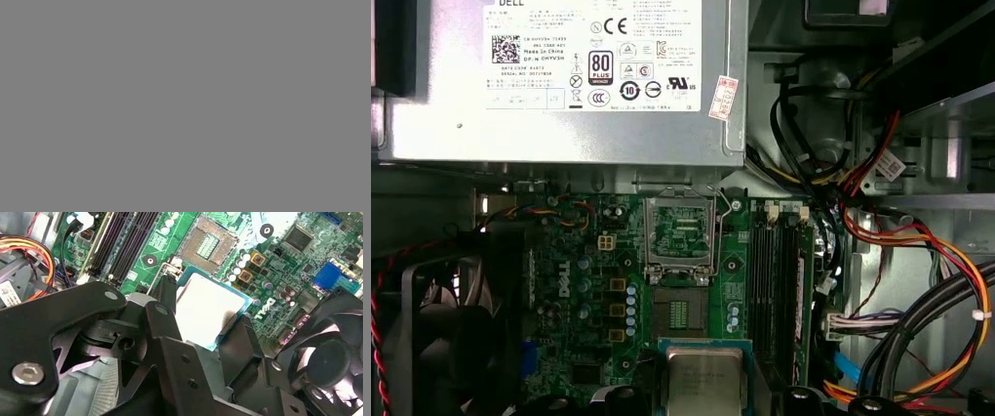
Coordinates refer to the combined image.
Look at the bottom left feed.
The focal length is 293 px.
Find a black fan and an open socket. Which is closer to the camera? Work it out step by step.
Black fan: pixel (328, 358), depth ≈ 20.5 cm
Open socket: pixel (207, 237), depth ≈ 25.4 cm
Depths: 20.5 < 25.4
Answer: black fan
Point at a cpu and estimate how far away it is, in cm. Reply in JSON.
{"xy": [210, 306], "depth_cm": 14.7}
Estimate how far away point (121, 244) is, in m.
0.255
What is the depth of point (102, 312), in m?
0.097
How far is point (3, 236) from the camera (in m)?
0.206
